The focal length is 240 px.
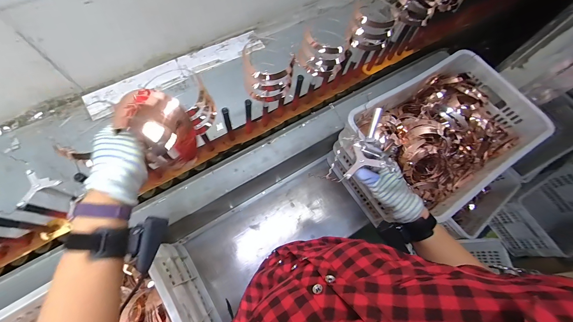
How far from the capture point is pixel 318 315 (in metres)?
0.27

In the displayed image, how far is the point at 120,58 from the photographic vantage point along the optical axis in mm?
713

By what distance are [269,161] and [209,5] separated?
1.743 feet

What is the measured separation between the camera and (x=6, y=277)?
1.856 feet

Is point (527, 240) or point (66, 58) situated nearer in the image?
point (66, 58)

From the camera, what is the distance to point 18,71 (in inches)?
24.12

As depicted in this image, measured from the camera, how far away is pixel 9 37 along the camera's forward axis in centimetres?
54.6

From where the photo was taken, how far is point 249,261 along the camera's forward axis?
751mm

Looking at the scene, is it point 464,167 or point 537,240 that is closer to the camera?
point 464,167

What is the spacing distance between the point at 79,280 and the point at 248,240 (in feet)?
1.75

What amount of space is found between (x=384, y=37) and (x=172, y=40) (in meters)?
0.63

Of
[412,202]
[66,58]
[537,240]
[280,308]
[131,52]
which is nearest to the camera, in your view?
[280,308]

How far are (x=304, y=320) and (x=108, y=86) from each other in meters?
0.87

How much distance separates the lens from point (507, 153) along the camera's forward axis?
0.75m

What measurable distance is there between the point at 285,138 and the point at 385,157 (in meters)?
0.36

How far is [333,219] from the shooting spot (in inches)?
32.40

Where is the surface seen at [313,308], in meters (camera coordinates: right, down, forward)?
(0.030, 0.168, 0.274)

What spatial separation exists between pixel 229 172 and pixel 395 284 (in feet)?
1.68

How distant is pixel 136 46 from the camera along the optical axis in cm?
71.2

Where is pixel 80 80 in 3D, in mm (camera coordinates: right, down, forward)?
(-596, -234, 699)

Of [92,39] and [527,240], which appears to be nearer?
[92,39]

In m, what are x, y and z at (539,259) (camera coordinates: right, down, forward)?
(1.333, 0.522, 1.273)

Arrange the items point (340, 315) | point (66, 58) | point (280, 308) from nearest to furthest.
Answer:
point (340, 315) < point (280, 308) < point (66, 58)
